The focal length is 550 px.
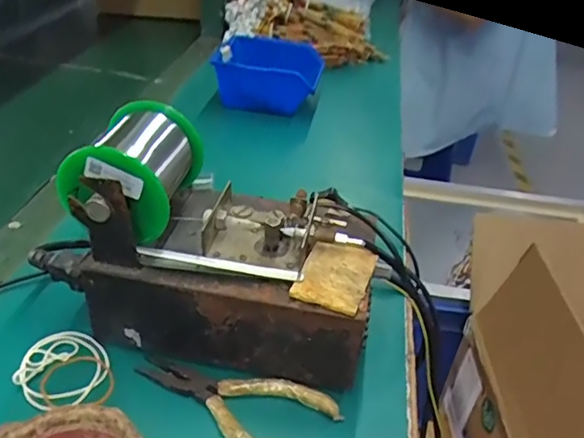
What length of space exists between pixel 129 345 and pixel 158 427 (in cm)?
6.3

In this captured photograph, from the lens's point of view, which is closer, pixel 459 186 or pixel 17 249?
pixel 17 249

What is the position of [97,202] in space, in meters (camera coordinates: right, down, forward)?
(-0.111, -0.009, 0.314)

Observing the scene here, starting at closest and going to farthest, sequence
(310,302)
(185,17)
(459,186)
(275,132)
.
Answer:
(310,302) → (275,132) → (185,17) → (459,186)

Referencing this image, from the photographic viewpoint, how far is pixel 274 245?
36.4cm

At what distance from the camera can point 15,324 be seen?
38.7cm

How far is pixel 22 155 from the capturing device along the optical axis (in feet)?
1.963

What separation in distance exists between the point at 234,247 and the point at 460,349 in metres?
0.626

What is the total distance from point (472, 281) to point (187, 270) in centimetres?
77.9

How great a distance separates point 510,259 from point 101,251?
30.84 inches

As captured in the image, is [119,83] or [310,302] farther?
[119,83]

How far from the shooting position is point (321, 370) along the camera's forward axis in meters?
0.351

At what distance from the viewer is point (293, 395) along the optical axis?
350 millimetres

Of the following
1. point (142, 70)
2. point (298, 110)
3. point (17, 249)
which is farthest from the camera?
point (142, 70)

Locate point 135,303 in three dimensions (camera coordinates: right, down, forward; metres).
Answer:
(-0.099, 0.054, 0.348)

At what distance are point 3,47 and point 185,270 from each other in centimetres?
91.1

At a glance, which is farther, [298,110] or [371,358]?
[298,110]

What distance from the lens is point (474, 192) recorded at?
131.6cm

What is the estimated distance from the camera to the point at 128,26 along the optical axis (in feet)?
3.247

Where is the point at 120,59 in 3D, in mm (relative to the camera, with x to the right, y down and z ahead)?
(-322, -300, 1032)

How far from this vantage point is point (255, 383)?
1.150 ft

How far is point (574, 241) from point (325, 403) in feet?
2.776

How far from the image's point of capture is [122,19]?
98.7cm
